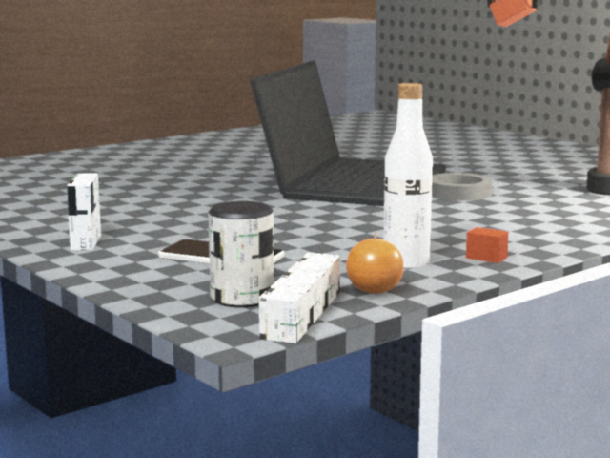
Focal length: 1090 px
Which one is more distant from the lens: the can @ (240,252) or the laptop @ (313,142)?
The laptop is further.
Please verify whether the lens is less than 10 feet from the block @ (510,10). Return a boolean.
true
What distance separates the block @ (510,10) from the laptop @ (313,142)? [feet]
It comes to 1.7 feet.
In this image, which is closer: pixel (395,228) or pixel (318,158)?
Pretty sure it's pixel (395,228).
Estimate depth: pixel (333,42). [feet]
Looks like 14.1 feet.
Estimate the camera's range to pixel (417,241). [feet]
About 4.6 feet.
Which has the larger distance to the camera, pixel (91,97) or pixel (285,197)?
Probably pixel (91,97).
